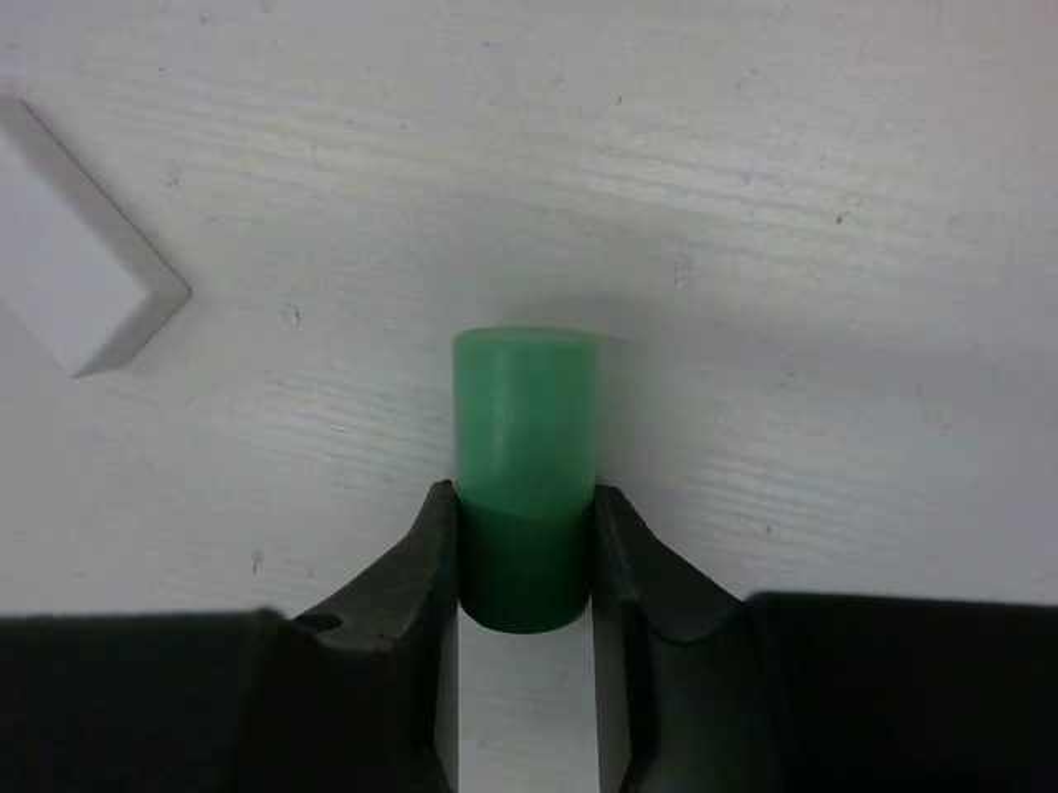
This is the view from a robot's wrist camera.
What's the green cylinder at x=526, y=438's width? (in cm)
2.7
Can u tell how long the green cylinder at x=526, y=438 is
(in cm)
6.0
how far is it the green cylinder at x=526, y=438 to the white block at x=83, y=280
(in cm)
10.6
